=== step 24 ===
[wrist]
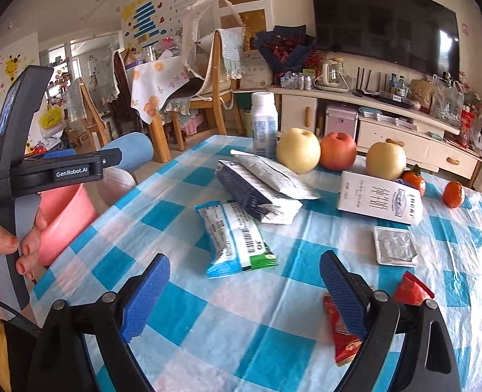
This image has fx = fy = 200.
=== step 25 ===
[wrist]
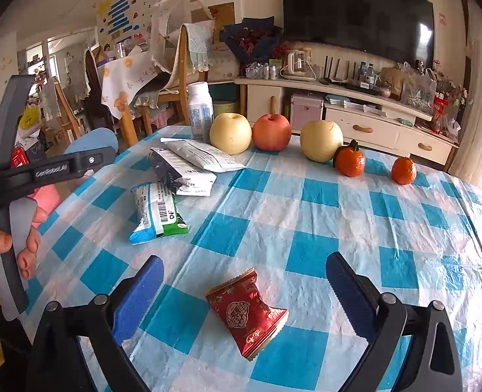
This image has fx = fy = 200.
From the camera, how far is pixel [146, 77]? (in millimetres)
1144 mm.

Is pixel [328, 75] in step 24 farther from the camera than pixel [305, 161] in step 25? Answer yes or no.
Yes.

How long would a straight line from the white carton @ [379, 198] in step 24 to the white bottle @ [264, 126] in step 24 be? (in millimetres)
228 mm.

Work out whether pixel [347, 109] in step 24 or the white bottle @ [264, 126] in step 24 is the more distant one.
Pixel [347, 109] in step 24.

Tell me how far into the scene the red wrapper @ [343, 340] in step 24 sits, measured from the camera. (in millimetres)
119 mm.

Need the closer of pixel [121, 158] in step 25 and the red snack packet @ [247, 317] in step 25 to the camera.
The red snack packet @ [247, 317] in step 25.

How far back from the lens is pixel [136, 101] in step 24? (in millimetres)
1098 mm.

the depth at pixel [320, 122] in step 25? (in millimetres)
315 mm.

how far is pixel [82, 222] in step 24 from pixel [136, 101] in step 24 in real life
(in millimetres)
1126 mm.

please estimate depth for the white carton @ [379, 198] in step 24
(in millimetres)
226 mm.

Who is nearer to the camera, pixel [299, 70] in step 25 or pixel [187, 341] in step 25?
Pixel [187, 341] in step 25.

